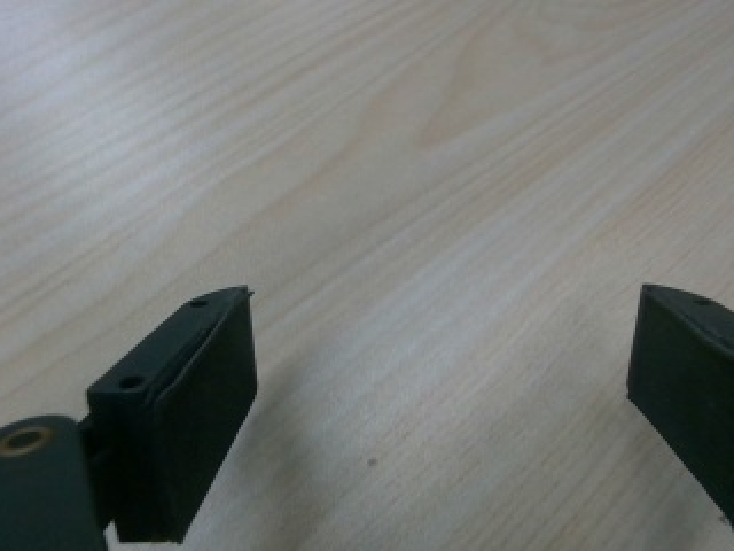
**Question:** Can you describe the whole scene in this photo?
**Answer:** A pale surface with a wood-grain pattern fills the view, with nothing resting between the gripper's open jaws. Two dark gripper fingers reach in from the lower left and the right. Soft light brightens the upper left of the surface, and there is a small dark speck near the bottom.

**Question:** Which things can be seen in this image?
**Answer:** Two dark gripper fingers, a pale wood-grain surface

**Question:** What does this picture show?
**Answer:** It shows a robot gripper's two dark fingers held open over a bare, light wood-grain surface.

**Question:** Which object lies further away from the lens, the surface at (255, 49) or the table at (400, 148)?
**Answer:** surface at (255, 49)

